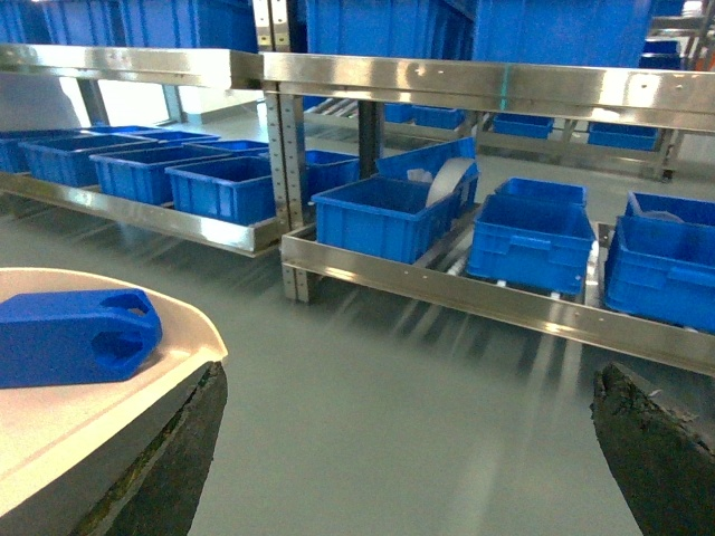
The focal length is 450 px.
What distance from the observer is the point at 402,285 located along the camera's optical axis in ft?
4.44

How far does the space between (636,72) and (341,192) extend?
90.6 cm

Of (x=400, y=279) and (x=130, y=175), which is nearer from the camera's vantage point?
(x=400, y=279)

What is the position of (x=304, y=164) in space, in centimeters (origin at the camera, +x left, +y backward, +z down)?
(21.0, -153.7, -39.0)

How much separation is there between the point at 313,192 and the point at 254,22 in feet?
2.13

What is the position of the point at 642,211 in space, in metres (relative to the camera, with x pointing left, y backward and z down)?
(-1.092, -1.746, -0.261)

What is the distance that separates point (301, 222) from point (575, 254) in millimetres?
904

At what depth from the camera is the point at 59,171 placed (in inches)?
80.61

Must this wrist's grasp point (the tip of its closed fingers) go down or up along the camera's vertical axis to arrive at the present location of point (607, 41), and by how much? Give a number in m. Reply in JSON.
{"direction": "up", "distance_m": 0.503}

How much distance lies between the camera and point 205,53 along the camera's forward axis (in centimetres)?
124.7

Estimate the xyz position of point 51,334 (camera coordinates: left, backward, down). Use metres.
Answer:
(0.180, -0.255, 0.033)

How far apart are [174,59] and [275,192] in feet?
1.64

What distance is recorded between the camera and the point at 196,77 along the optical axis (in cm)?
131.0

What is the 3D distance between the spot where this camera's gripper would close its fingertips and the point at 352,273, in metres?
1.32

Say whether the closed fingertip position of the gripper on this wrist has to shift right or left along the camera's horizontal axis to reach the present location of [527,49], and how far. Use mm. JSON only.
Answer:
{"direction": "right", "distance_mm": 345}

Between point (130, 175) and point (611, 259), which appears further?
point (130, 175)

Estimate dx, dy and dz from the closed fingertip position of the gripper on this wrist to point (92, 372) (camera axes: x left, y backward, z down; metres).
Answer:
(0.173, -0.164, 0.034)

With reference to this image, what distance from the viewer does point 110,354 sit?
27.2 cm

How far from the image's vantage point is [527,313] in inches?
48.03

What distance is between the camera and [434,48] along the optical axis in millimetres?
1123

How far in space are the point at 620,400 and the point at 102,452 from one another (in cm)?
9.6

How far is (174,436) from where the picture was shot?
77mm

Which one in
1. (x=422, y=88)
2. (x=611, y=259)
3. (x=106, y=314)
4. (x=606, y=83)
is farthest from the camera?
(x=611, y=259)

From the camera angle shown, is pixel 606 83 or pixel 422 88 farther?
pixel 422 88

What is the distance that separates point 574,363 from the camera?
4.834ft

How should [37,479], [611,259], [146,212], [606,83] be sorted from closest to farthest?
[37,479] < [606,83] < [611,259] < [146,212]

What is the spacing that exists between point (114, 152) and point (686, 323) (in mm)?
2293
